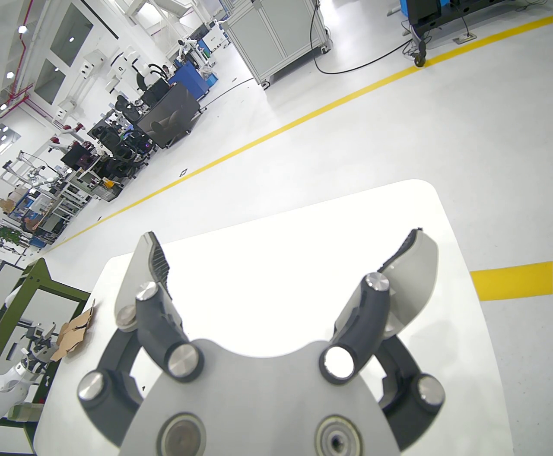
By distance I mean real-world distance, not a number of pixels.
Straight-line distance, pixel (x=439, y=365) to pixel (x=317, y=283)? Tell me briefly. The distance is about 0.155 m.
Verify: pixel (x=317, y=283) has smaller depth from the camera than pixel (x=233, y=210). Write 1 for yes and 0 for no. 1
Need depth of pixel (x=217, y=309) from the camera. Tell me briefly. Roughly 0.361 m.
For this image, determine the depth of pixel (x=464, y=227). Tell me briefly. Pixel (x=464, y=227) sits about 0.738 m away.
